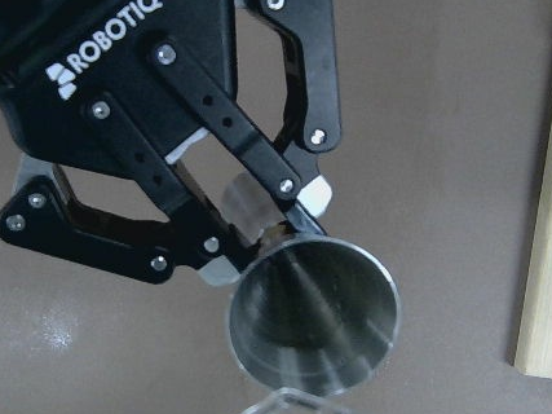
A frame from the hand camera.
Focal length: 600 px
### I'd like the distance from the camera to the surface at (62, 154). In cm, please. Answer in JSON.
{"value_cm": 18.9}

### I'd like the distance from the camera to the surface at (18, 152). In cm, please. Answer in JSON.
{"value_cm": 43.6}

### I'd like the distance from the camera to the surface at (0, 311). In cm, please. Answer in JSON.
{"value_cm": 43.9}

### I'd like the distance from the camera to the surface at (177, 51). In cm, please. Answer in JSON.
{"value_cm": 18.3}

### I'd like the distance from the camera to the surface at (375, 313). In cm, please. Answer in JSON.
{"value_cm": 17.5}

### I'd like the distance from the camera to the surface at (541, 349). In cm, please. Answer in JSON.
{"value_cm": 43.9}

